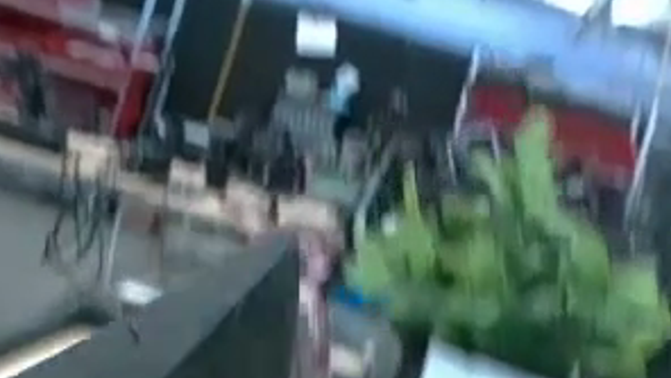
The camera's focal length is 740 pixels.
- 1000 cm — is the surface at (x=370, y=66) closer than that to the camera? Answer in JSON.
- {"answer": true}
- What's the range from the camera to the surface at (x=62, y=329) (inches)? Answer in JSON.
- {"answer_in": 31.2}
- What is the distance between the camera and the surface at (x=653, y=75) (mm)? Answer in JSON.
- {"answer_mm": 4195}
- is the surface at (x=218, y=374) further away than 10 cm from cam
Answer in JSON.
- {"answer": false}
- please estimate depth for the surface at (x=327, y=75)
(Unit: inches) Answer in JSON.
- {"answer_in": 188.0}
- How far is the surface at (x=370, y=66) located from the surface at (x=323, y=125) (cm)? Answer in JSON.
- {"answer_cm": 49.1}
